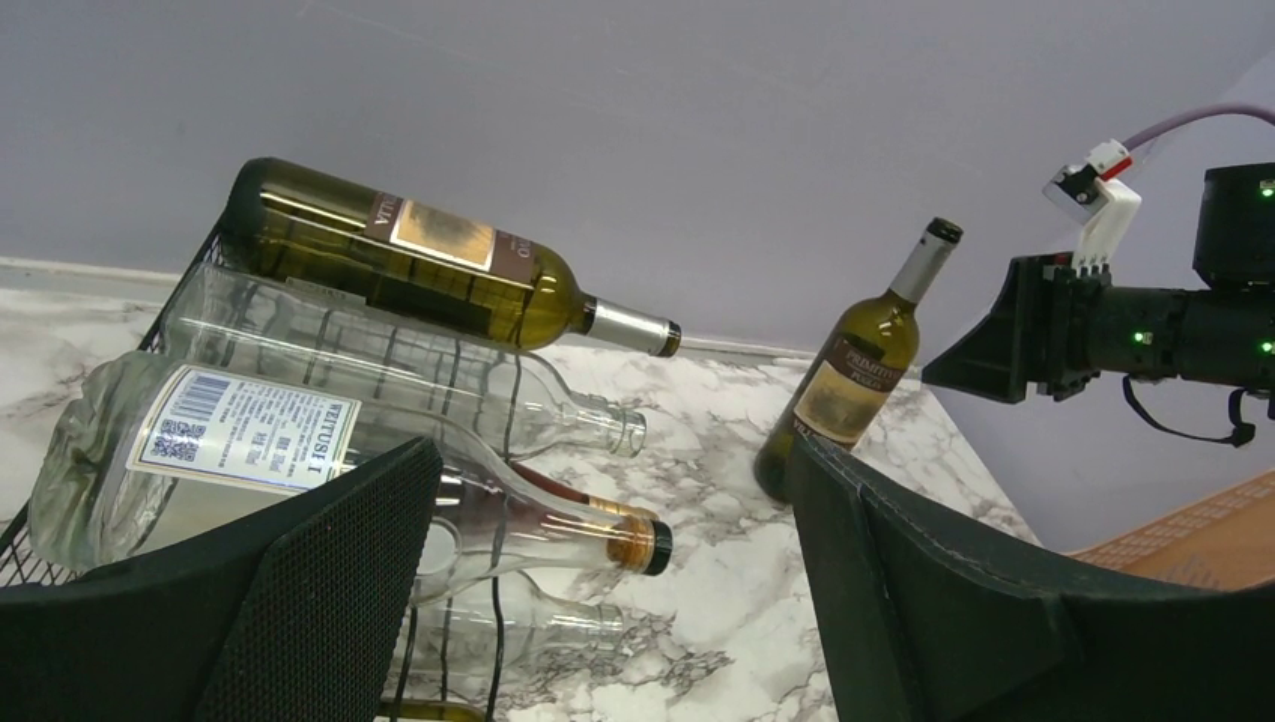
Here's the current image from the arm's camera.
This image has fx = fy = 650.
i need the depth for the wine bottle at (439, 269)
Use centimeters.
Looks like 39.6 cm.
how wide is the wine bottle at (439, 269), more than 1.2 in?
yep
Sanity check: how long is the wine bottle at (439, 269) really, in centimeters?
Around 29.0 cm, longest side.
